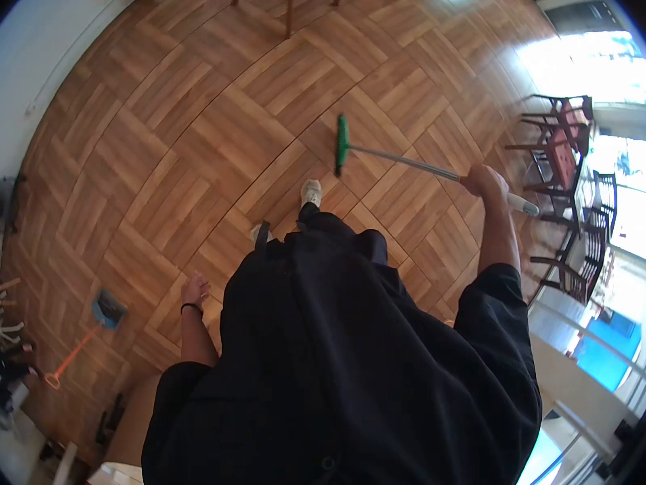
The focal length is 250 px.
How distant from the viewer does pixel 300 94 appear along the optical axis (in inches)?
47.48

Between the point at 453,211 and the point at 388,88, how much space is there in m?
0.930

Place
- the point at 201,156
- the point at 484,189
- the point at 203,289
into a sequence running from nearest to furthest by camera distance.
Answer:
1. the point at 484,189
2. the point at 203,289
3. the point at 201,156

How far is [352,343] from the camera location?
0.230 meters

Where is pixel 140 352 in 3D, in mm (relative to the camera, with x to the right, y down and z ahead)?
(-1346, 814, 1346)

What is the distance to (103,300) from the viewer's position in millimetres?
1167

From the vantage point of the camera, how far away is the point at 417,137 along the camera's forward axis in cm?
142.0

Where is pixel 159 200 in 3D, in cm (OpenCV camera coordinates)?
(-90.7, -24.2, 116.6)

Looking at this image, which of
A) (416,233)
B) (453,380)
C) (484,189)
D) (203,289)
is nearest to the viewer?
(453,380)

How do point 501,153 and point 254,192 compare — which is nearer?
point 254,192

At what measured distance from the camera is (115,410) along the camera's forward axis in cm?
144.4

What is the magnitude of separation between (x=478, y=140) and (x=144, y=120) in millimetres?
2254

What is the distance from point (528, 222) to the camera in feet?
6.169

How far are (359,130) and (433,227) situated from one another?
0.823 meters

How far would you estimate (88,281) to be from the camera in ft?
3.687

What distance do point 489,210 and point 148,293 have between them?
1.695 m

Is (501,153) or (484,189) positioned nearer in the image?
(484,189)

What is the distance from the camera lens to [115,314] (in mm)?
1206

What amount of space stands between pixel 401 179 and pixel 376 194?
0.640 feet

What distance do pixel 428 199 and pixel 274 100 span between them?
1.128 metres

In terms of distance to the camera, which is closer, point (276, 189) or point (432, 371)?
point (432, 371)

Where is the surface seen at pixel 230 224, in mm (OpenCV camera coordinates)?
(-501, -101, 1288)

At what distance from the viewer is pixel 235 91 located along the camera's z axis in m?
1.116
